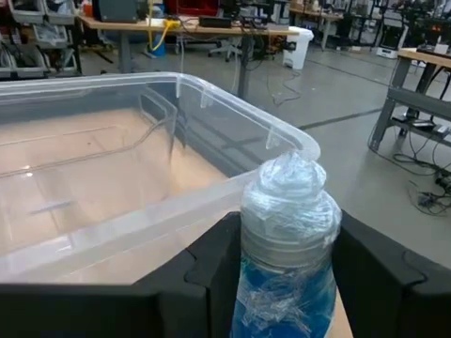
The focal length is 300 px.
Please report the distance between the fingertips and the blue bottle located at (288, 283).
Approx. 23 millimeters
